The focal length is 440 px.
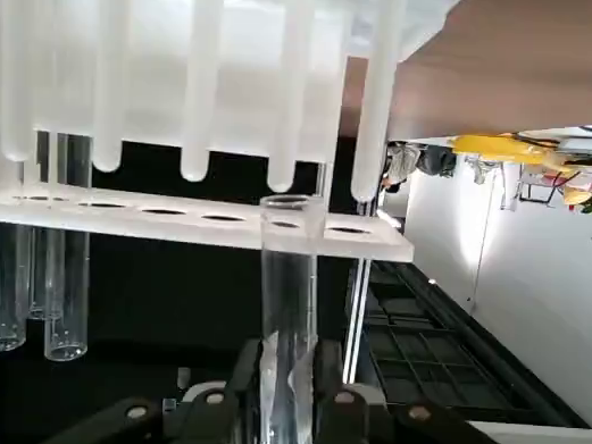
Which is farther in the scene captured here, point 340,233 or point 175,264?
point 175,264

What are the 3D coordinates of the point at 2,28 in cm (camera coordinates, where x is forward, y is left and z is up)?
(14.0, 9.1, 6.0)

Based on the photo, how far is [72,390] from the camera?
1473 mm

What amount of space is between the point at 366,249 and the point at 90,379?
5.141 ft

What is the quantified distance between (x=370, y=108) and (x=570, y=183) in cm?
94.3

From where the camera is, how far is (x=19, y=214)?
0.154 m

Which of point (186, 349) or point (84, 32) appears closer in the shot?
point (84, 32)

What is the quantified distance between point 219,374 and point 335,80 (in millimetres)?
1447

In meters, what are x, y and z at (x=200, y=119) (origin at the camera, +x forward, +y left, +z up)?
(0.141, 0.030, 0.033)

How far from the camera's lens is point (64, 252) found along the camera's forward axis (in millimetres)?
177

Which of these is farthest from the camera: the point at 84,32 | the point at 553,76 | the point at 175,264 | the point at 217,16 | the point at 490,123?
the point at 175,264

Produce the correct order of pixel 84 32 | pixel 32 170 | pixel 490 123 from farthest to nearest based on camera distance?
pixel 490 123 → pixel 32 170 → pixel 84 32

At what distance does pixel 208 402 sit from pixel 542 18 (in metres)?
0.174

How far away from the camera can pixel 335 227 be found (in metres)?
0.191

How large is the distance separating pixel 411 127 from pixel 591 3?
0.593m

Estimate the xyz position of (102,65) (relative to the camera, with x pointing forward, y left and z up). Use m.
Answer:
(0.138, 0.059, 0.048)

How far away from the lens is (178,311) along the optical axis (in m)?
1.440

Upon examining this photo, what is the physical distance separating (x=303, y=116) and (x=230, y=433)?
11.8 centimetres

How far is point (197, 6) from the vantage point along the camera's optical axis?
0.135 metres

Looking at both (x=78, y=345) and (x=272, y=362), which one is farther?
(x=78, y=345)

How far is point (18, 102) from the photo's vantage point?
0.467 feet

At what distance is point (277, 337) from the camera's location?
0.141 m

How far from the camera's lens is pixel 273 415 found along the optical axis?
143 mm
